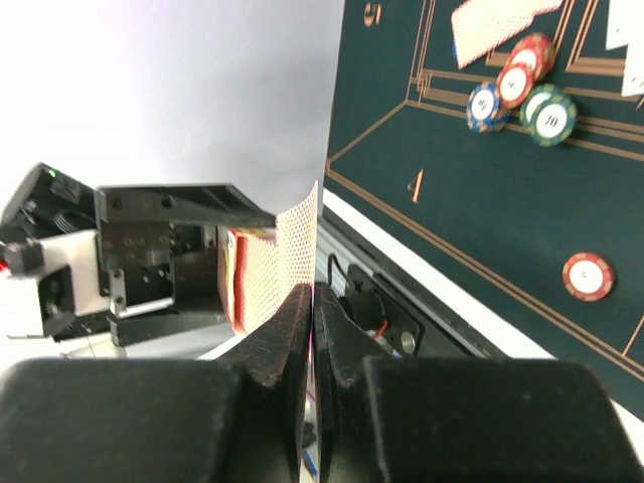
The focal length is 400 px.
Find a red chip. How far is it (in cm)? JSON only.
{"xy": [589, 276], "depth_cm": 33.0}
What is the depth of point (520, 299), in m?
0.401
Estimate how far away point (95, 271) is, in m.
0.285
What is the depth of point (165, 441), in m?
0.030
